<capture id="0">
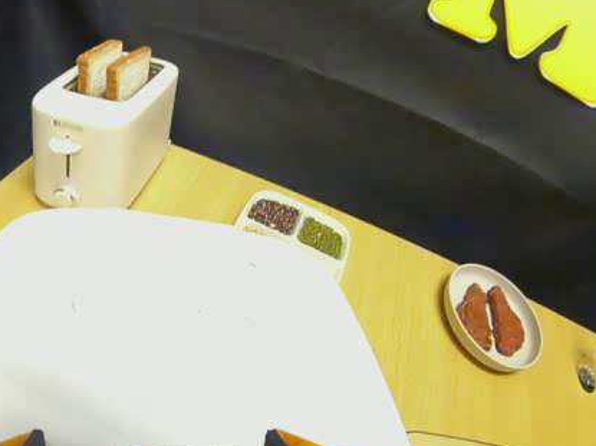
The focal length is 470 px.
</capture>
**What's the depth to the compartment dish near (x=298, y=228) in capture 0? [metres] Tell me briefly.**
Somewhere near 0.609 metres.

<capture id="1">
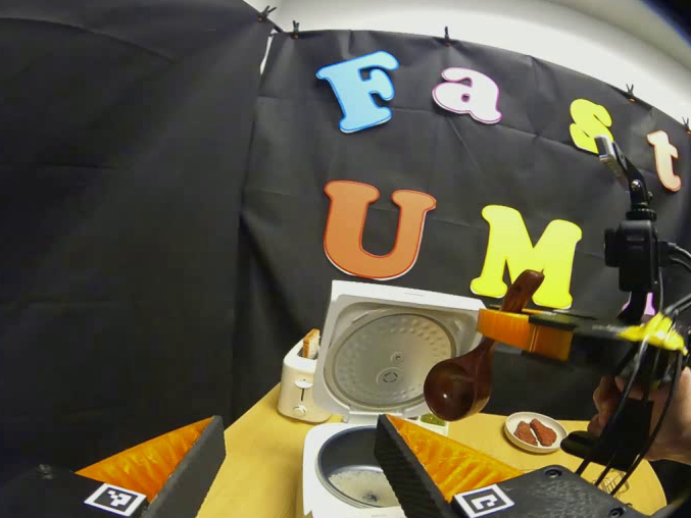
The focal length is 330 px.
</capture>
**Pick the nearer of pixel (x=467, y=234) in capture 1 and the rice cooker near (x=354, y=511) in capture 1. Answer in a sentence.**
That would be the rice cooker near (x=354, y=511) in capture 1.

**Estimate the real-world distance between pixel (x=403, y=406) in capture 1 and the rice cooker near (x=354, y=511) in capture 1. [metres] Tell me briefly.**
Just about 0.237 metres.

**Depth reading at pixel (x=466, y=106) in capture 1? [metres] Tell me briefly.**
Roughly 0.858 metres from the viewpoint.

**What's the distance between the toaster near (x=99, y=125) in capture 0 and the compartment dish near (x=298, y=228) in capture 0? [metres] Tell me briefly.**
Roughly 0.301 metres in a straight line.

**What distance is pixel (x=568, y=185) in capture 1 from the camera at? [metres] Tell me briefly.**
Around 0.804 metres.

